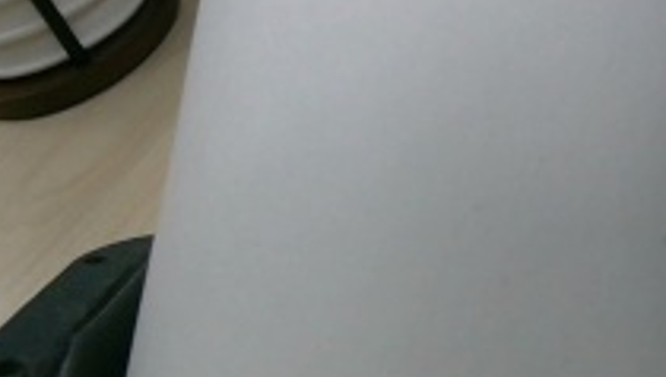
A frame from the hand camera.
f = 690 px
[INFO] depth at the cup near (x=464, y=236): 5.1cm.
[INFO] depth at the spot at (x=359, y=172): 5.2cm.
[INFO] depth at the spot at (x=160, y=324): 6.4cm.
